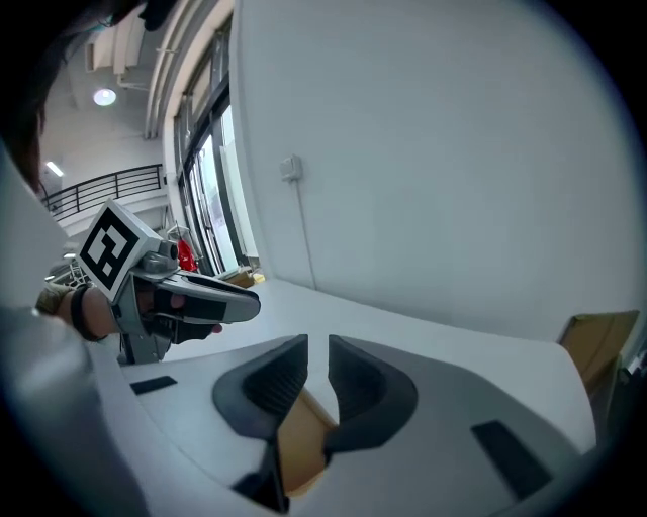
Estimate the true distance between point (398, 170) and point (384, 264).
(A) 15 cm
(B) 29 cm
B
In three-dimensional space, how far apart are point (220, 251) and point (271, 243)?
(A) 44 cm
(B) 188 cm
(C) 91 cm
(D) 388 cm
B
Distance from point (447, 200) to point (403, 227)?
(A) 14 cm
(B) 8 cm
A
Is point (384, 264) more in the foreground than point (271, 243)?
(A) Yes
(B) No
A
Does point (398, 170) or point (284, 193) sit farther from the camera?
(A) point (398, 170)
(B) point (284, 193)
B
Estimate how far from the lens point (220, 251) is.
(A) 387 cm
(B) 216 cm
B
